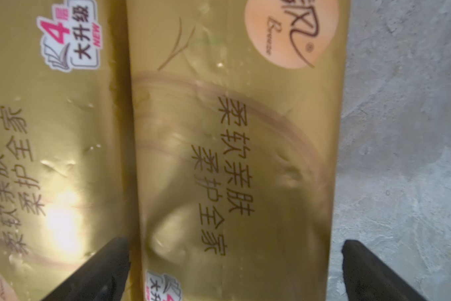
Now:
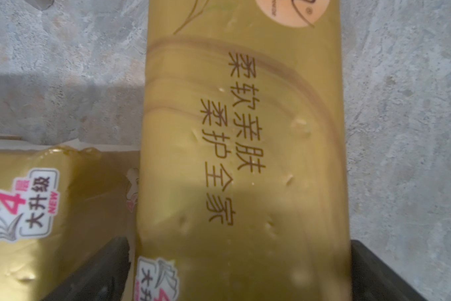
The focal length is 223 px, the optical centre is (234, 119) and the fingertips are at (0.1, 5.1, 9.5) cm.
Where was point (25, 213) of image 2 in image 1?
[72, 43]
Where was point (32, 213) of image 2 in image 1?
[79, 44]
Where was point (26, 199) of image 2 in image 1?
[69, 28]
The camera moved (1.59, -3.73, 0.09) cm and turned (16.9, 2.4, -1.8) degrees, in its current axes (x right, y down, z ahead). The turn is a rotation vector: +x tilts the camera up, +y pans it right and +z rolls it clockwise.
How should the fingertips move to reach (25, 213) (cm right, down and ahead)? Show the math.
Same point in image 1: (72, 43)
Lens distortion: small, but non-square pixels can throw off triangulation
Estimated depth ~ 8.6 cm
Right of the camera ~ -8.1 cm
Down from the camera ~ 3.4 cm
Offset = (right, down, depth) - fingertips = (-8.1, 3.4, 8.6) - (0.1, 5.1, 9.5) = (-8.2, -1.7, -0.9) cm
Is that point where the fingertips would close? no
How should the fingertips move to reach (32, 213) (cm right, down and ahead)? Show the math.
Same point in image 1: (79, 44)
Lens distortion: small, but non-square pixels can throw off triangulation
Estimated depth ~ 8.6 cm
Right of the camera ~ -7.8 cm
Down from the camera ~ 3.4 cm
Offset = (right, down, depth) - fingertips = (-7.8, 3.4, 8.6) - (0.1, 5.1, 9.5) = (-7.9, -1.7, -0.9) cm
Is that point where the fingertips would close? no
